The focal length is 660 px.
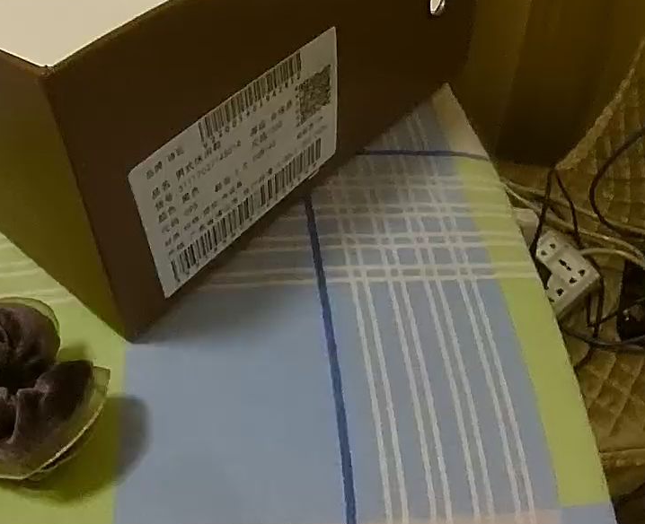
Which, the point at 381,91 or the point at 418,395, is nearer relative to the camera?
the point at 418,395

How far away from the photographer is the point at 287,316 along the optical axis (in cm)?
24.4

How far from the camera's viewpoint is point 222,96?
8.03 inches

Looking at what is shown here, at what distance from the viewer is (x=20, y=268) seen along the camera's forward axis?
0.254 m

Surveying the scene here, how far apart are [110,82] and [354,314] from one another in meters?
0.124

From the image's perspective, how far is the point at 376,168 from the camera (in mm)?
302

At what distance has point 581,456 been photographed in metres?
0.214

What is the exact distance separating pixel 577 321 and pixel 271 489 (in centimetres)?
52.8

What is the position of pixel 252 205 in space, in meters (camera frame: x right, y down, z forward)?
(-0.025, -0.021, 0.251)

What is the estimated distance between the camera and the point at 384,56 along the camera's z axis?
275mm

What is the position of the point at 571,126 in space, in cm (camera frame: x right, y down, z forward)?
(35.6, -19.9, 89.7)

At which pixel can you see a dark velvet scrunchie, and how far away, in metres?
(12,381), 0.190 metres

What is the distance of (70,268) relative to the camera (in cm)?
22.4

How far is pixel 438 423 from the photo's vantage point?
21.9 cm

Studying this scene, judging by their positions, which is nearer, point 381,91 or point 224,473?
point 224,473

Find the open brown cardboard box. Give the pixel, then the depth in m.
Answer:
(274,59), 0.216 m

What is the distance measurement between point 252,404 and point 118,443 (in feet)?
0.153

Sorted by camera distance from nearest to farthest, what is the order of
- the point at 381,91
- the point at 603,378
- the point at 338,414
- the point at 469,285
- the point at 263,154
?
1. the point at 338,414
2. the point at 263,154
3. the point at 469,285
4. the point at 381,91
5. the point at 603,378

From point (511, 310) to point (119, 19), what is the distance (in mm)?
287
